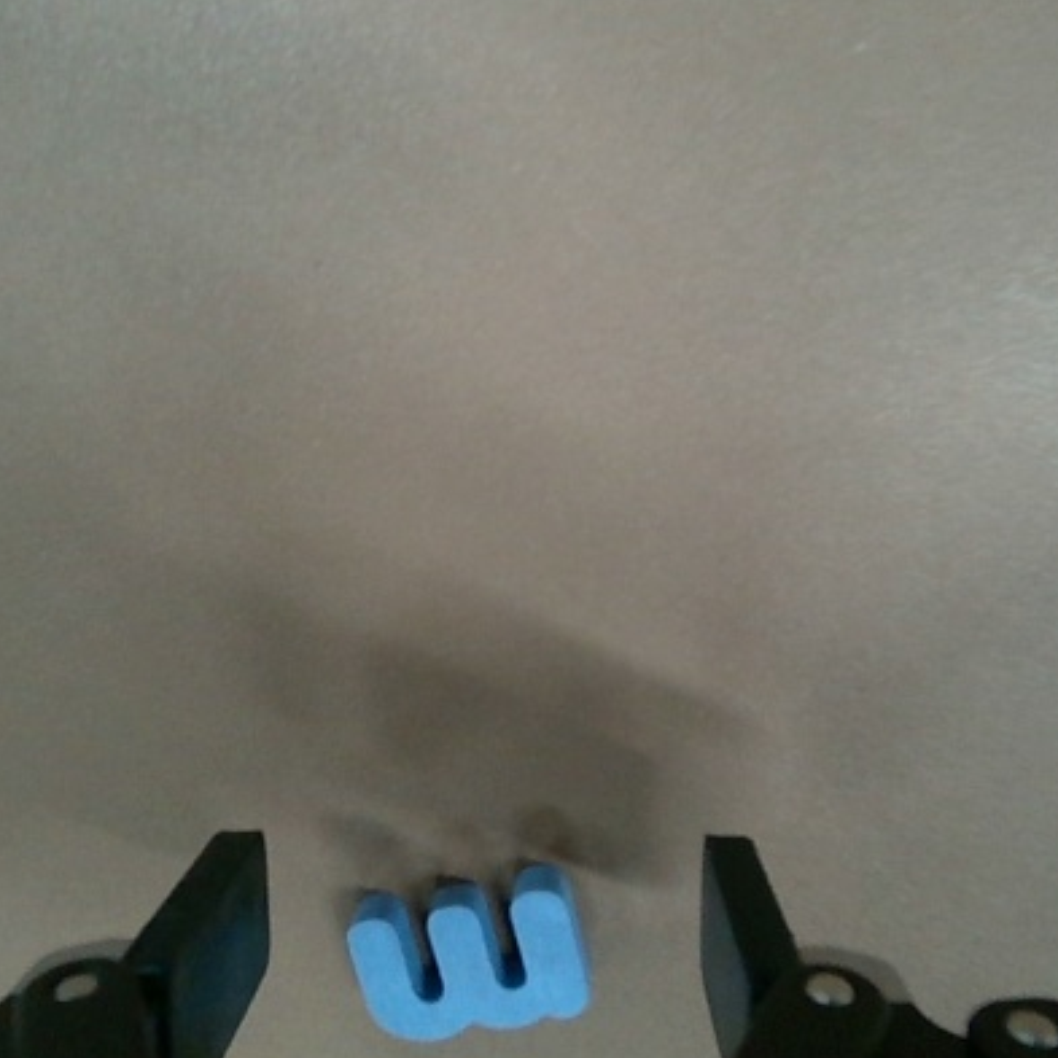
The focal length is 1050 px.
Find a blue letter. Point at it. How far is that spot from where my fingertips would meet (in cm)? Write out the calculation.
Where the fingertips would meet: at (481, 917), depth ~ 16.4 cm
Blue letter: at (464, 957), depth ~ 16.7 cm
Ahead = object depth - fingertip depth = 16.7 - 16.4 = 0.3 cm
Right of the fingertips ~ -0.3 cm
Down from the fingertips ~ 0.7 cm
Distance = sqrt(ahead**2 + right**2 + down**2) = sqrt(0.3**2 + (-0.3)**2 + 0.7**2) = 0.8 cm
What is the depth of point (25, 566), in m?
0.163
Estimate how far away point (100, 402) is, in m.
0.156
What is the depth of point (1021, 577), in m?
0.156
